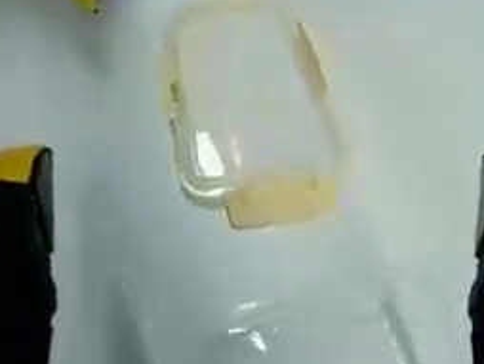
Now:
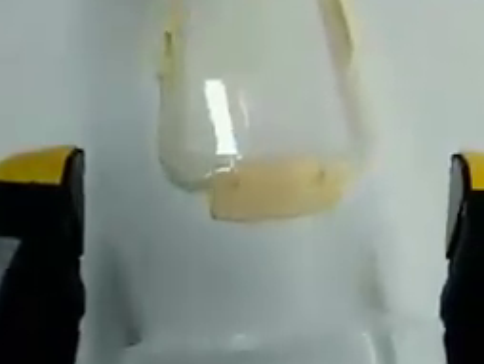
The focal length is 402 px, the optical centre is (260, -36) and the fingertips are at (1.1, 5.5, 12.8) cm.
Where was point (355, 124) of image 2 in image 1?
[337, 142]
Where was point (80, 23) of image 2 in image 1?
[89, 83]
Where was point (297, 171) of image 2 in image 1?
[294, 183]
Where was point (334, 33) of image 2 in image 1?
[307, 68]
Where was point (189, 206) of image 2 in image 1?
[210, 220]
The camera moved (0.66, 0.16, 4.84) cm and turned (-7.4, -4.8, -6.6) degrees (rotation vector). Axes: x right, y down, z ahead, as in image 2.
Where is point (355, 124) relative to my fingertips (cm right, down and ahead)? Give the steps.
Same point in image 1: (337, 142)
Lens distortion: too large to triangulate
Depth by eye ≈ 20.4 cm
Right of the camera ≈ 5.2 cm
Down from the camera ≈ 8.8 cm
From the fingertips = (right, down, depth) − fingertips = (5.2, 8.8, 20.4) − (1.1, 5.5, 12.8) = (4.1, 3.3, 7.6) cm
Between the fingers? no
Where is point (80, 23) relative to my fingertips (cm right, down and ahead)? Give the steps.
Same point in image 1: (89, 83)
Lens distortion: too large to triangulate
Depth by eye ≈ 23.7 cm
Right of the camera ≈ -11.5 cm
Down from the camera ≈ 3.8 cm
From the fingertips = (right, down, depth) − fingertips = (-11.5, 3.8, 23.7) − (1.1, 5.5, 12.8) = (-12.6, -1.7, 10.9) cm
Between the fingers? no
